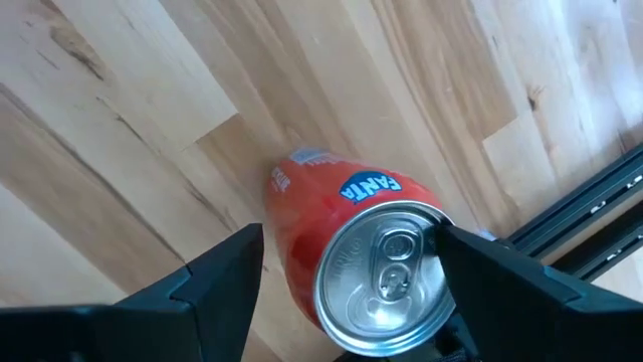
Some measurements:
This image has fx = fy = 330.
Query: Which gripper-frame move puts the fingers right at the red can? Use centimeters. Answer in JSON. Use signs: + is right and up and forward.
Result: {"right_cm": -0.2, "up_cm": 1.2, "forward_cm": -0.7}
